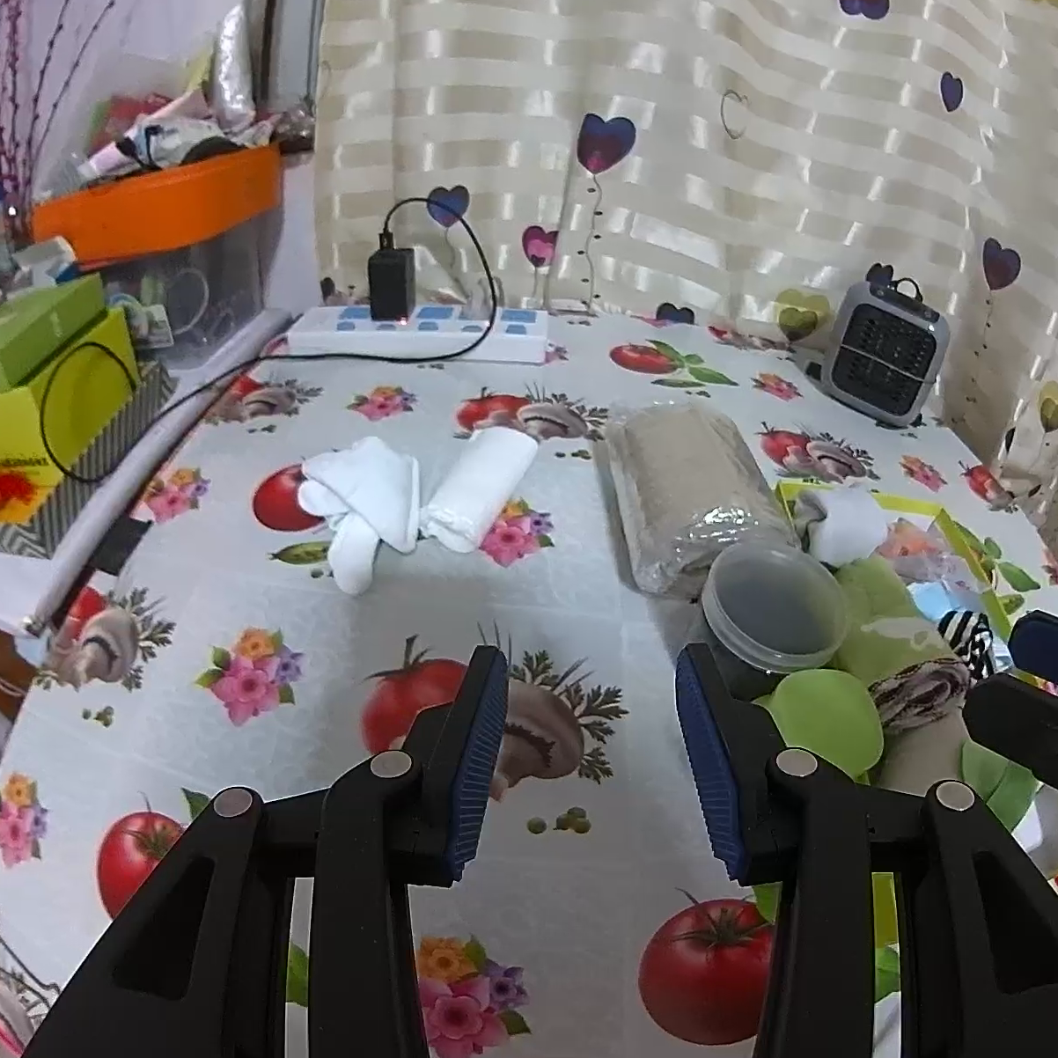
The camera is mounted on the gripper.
Prompt: If the orange bin located at x=185, y=205 were slid straight up to the top edge of the photo, would it still be in the left half?
Response: Yes.

Prompt: Suppose the picture is rotated 270 degrees clockwise. Is the orange bin located at x=185, y=205 then in the top or bottom half?
Response: Bottom.

